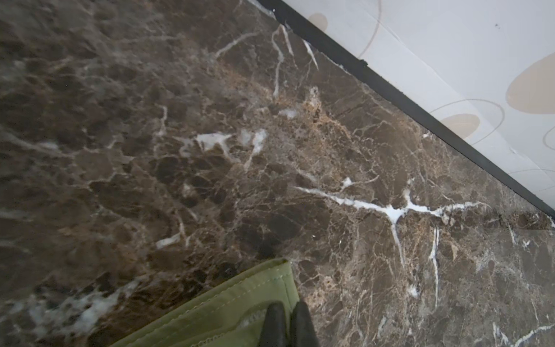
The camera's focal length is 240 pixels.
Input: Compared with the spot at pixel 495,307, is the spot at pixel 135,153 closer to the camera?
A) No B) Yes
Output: B)
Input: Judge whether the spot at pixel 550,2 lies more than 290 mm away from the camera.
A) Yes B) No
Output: B)
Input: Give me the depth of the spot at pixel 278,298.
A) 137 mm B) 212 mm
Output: A)
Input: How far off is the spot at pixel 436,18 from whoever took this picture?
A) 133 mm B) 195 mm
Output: B)
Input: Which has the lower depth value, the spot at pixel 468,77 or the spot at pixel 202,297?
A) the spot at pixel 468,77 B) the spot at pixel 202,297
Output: B)
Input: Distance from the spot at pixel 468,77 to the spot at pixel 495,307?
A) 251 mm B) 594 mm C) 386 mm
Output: A)
